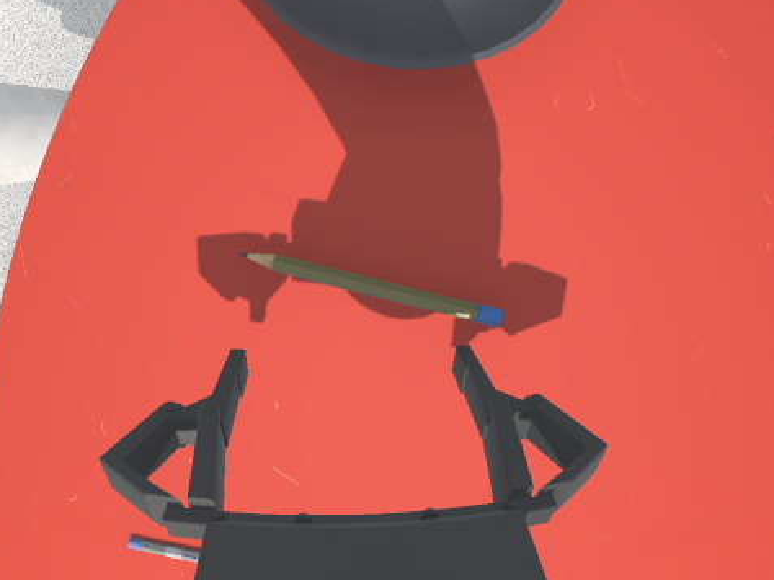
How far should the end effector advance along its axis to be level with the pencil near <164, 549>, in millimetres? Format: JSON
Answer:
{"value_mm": 6}
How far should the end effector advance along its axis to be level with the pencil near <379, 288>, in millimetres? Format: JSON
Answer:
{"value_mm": 17}
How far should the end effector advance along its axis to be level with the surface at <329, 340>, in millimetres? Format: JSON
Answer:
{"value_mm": 23}
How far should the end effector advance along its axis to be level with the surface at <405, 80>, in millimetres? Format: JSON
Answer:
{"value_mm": 38}
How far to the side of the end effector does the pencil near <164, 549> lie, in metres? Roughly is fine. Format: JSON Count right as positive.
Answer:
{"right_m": -0.13}
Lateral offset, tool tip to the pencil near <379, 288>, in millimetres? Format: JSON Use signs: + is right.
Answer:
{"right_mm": 12}
